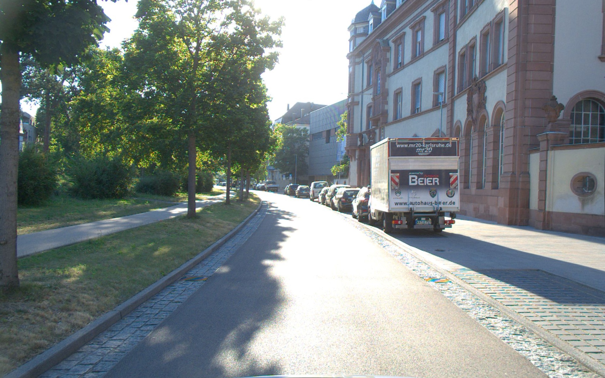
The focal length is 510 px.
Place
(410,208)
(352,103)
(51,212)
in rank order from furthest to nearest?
(352,103) > (51,212) > (410,208)

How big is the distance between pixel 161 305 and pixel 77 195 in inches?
822

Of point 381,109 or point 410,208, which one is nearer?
point 410,208

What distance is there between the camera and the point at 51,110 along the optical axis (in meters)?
66.0

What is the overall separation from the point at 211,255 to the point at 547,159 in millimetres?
13657

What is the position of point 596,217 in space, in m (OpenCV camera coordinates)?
(9.70, 1.00, 17.08)

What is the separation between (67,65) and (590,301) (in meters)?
7.37

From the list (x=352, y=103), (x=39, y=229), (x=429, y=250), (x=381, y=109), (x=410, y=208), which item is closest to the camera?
(x=429, y=250)

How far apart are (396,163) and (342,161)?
5346 centimetres

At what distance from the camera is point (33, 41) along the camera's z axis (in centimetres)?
520

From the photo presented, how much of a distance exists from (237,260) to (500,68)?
17.3m

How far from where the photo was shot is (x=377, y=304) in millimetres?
6876

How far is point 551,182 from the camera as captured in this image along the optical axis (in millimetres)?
18855

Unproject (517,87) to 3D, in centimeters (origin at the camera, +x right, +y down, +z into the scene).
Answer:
(873, -391, 2112)

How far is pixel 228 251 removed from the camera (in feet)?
40.6

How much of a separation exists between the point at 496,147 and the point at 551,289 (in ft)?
56.0

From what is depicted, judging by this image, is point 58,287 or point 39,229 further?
point 39,229

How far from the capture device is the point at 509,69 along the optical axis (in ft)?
71.6

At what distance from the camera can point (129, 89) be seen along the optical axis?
1714cm

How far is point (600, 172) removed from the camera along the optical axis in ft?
55.6

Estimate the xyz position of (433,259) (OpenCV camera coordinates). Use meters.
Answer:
(2.79, 1.56, 11.24)

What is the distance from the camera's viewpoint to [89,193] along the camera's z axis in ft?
83.0

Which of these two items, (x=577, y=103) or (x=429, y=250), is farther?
(x=577, y=103)
